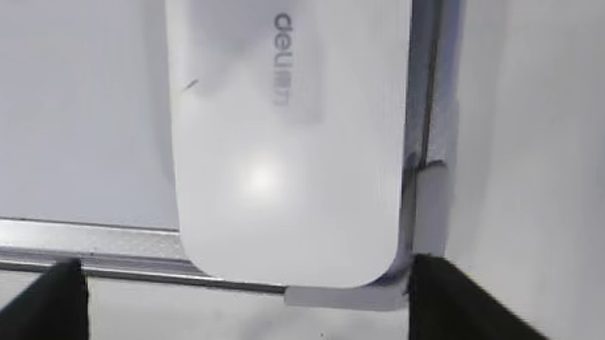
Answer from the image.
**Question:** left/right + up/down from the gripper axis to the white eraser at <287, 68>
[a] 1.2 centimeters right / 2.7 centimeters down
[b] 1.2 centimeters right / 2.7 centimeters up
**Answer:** [b] 1.2 centimeters right / 2.7 centimeters up

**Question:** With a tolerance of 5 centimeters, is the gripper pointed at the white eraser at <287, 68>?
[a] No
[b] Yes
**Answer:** [b] Yes

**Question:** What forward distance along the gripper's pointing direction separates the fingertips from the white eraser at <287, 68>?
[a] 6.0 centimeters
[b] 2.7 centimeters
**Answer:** [a] 6.0 centimeters

